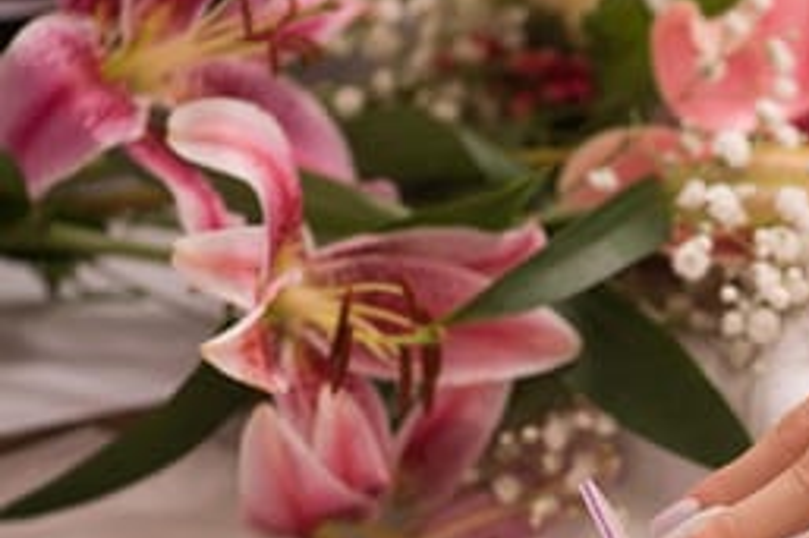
How far back from the lens is the pink lily flower at (347,281)? Tell me briefly. Answer: Roughly 117.6 centimetres from the viewpoint.
please estimate depth for pixel (332,448)
Tell me briefly. Answer: 117.9 centimetres or so.
Find the distance between the pink lily flower at (347,281) and pixel (231,73). Tell me briefly. Answer: Estimated: 10.9 centimetres.
Would pixel (404,269) be more than 51 centimetres from the camera in this shot? Reply YES or NO. Answer: YES
Is pixel (48,117) more than 60 centimetres from where the picture was taken? Reply YES or NO. Answer: YES
